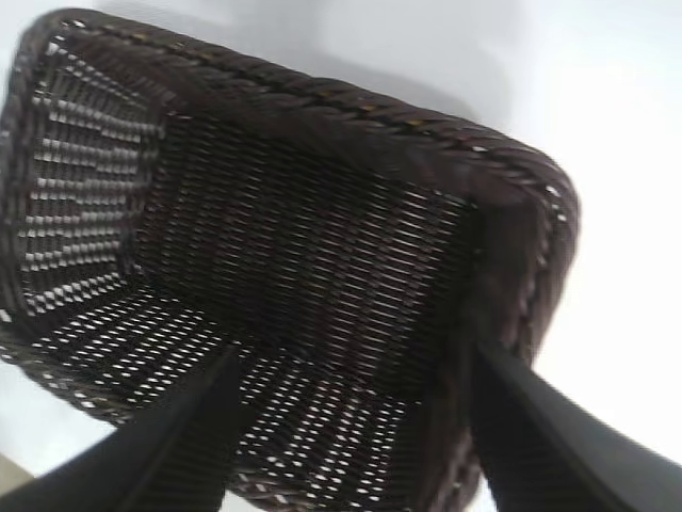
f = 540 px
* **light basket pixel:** Not found.
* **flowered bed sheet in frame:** 0.
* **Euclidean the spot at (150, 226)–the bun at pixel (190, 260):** No bun in view.
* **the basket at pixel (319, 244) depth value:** 33 cm.
